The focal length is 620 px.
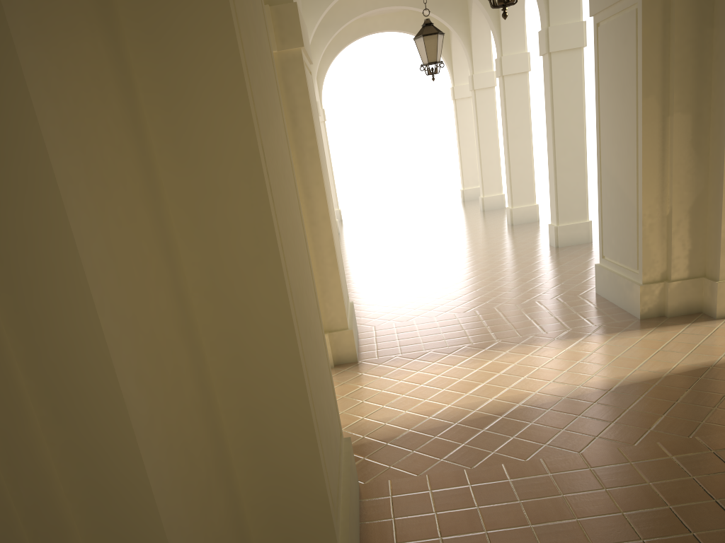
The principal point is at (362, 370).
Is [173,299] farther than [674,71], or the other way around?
[674,71]

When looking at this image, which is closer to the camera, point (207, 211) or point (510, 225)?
point (207, 211)

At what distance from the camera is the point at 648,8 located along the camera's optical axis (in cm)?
650

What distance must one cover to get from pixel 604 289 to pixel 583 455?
4.53 metres

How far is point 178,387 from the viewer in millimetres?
2565

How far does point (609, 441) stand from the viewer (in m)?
4.94

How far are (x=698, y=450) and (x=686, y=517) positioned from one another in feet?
3.02

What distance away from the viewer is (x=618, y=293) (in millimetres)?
8157

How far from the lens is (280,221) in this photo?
303 centimetres

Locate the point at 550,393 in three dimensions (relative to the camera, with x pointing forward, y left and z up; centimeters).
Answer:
(597, -181, -22)

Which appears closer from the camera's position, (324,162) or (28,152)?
(28,152)

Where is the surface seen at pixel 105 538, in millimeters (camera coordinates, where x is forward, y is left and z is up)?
(2207, 914, -599)

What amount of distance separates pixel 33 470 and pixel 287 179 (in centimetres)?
223

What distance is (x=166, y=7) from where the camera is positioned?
99.2 inches

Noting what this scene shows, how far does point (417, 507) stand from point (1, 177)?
343 cm

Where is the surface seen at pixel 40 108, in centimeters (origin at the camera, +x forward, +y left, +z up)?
(176, 92, 75)

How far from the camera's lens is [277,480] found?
3.26 m

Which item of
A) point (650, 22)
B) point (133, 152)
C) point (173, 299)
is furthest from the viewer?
point (650, 22)

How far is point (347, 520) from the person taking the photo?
3.72 meters

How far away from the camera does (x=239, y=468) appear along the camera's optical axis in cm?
324

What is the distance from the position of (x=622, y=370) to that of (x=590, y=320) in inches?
70.0

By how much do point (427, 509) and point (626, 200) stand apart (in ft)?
17.1

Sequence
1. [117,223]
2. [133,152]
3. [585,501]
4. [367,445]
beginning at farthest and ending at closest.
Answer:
1. [367,445]
2. [585,501]
3. [133,152]
4. [117,223]
